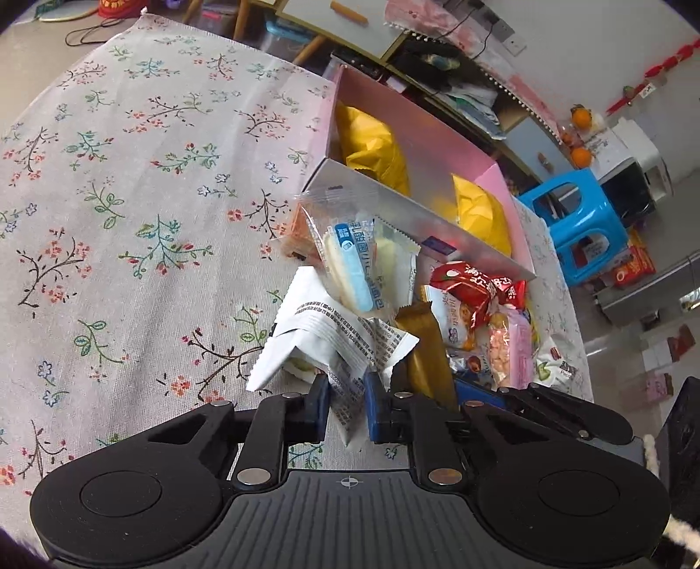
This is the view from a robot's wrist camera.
Between pixel (413, 219) and the flowered tablecloth at (131, 219), the one lying at greater depth is pixel (413, 219).
In this image, the depth of pixel (533, 167) is roughly 113 cm.
Between pixel (445, 68) and pixel (184, 302), the more distant from the lens is pixel (445, 68).
From the lens, pixel (532, 109) is about 91 cm away.
